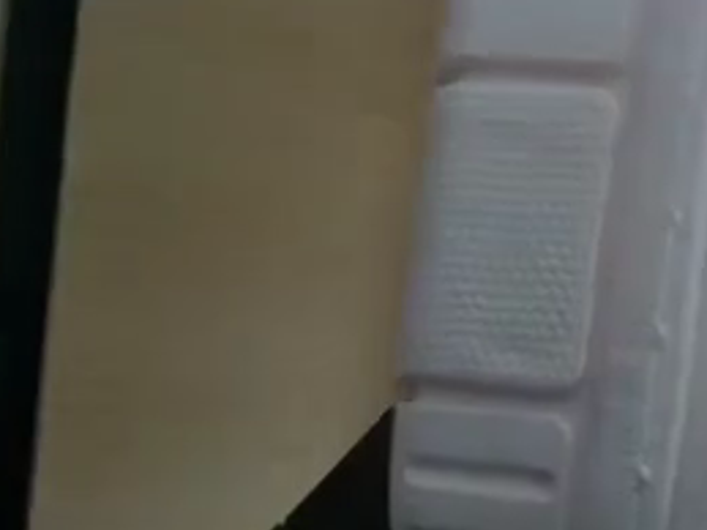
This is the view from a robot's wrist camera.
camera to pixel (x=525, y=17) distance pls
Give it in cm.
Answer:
Roughly 7.1 centimeters.
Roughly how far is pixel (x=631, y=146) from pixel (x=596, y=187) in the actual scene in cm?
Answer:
Somewhere around 0.4 centimeters.
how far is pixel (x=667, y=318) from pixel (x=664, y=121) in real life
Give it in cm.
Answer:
Around 1.5 centimeters, point to point.
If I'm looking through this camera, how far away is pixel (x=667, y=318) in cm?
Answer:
6.6 centimeters, roughly.
